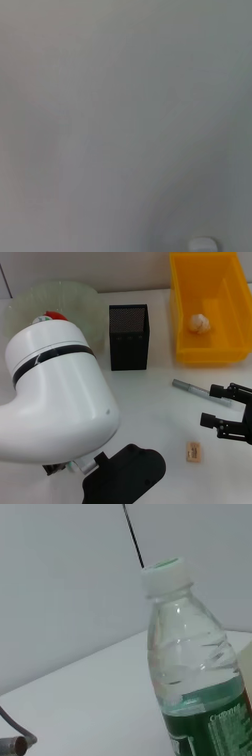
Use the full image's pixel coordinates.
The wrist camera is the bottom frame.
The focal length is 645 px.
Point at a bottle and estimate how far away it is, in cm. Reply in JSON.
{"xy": [207, 710], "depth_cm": 41.5}
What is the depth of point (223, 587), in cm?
86.4
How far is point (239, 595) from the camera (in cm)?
83.9
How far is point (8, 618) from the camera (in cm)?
93.2
